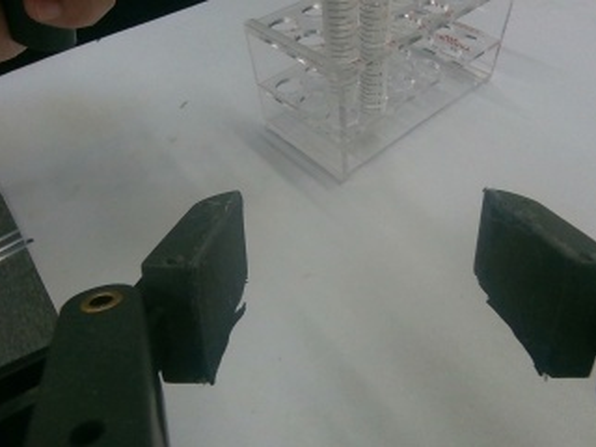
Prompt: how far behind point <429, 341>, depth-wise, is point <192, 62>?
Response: That's about 0.176 meters.

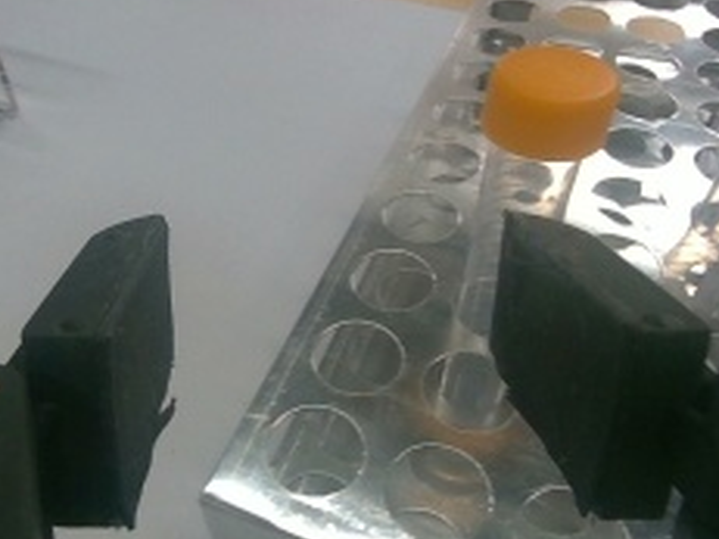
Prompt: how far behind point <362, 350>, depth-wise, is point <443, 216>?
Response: That's about 0.030 meters.

